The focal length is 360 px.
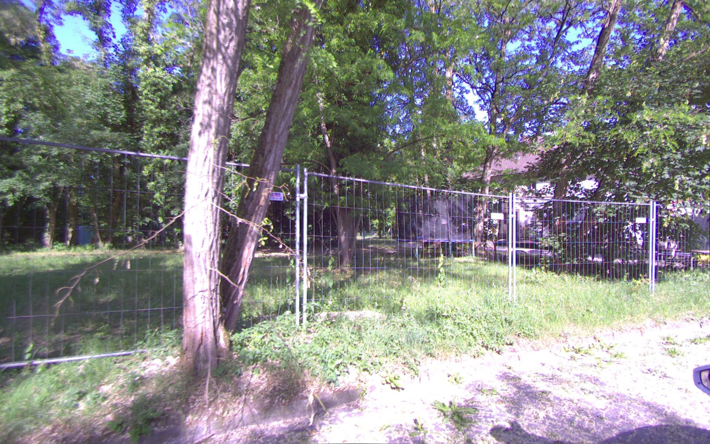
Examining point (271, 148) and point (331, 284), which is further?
point (331, 284)

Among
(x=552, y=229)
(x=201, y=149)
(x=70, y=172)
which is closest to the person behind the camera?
(x=201, y=149)

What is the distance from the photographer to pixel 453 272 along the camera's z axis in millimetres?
9956

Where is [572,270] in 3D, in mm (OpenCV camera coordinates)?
(5954, 1210, 10105)

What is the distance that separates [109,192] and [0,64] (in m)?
23.5

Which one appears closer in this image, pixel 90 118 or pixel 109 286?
pixel 109 286

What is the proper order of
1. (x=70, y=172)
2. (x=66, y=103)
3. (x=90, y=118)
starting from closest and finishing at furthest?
(x=66, y=103) → (x=70, y=172) → (x=90, y=118)

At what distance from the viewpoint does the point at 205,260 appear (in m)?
2.87

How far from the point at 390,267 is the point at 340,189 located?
279 centimetres

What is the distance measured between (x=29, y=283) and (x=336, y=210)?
7262mm

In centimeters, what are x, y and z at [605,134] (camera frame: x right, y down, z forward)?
(575, -201, 844)

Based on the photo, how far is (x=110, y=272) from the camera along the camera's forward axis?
837 centimetres

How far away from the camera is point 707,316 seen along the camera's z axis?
6.25 meters

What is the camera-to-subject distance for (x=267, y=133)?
3.50 m

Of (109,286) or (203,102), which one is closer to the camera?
(203,102)

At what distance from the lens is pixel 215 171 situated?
2.78 meters

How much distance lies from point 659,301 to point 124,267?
1171 cm

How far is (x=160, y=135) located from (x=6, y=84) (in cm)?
1947

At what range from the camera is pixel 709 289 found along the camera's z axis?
6880 millimetres

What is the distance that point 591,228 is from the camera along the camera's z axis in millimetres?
9862

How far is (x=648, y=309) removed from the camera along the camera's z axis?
5958mm

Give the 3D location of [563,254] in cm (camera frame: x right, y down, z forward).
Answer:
(589, 83, 1045)

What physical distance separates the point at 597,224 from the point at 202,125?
12671 mm
